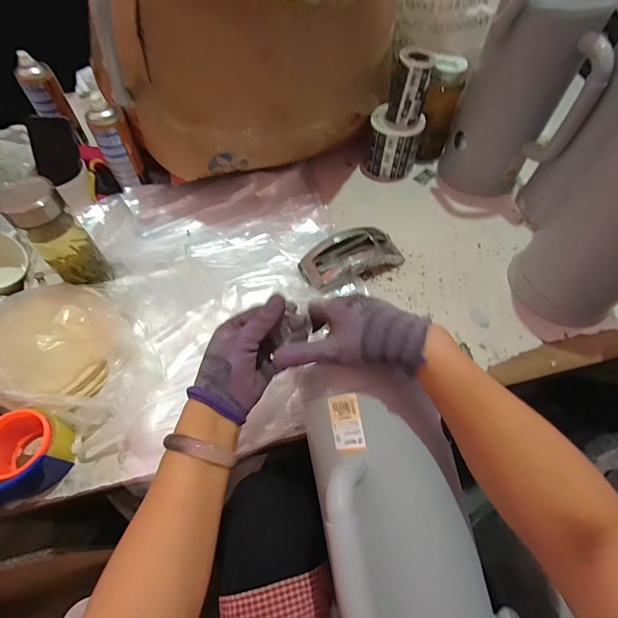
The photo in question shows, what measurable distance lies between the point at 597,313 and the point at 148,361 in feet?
2.286

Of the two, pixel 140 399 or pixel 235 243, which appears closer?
pixel 140 399

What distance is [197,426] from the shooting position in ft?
1.087

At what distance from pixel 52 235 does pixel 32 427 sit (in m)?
0.272

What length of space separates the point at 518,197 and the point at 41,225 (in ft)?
2.822

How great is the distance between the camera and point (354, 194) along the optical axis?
777mm

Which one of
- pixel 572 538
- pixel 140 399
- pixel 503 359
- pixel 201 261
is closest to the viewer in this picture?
pixel 572 538

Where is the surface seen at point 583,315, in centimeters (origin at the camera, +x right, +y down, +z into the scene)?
(43.9, 1.0, 58.0)

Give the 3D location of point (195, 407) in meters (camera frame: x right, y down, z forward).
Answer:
(-0.108, 0.093, 0.340)

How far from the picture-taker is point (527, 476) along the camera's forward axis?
0.304 meters

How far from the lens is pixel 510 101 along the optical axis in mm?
629

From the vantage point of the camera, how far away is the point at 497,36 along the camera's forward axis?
0.573 m

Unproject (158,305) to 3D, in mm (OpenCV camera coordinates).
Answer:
(-246, -6, 590)

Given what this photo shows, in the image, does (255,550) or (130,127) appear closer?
(255,550)

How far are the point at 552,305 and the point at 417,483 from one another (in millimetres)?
404

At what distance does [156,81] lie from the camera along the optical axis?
551 mm

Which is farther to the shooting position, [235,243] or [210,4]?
[235,243]

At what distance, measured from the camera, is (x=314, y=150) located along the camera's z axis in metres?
0.719

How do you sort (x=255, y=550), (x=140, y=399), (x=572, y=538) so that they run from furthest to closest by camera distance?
(x=140, y=399) > (x=255, y=550) > (x=572, y=538)

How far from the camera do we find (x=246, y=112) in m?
0.569

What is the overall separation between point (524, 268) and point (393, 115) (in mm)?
380

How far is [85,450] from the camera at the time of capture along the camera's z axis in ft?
1.595

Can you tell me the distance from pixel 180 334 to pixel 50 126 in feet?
1.511
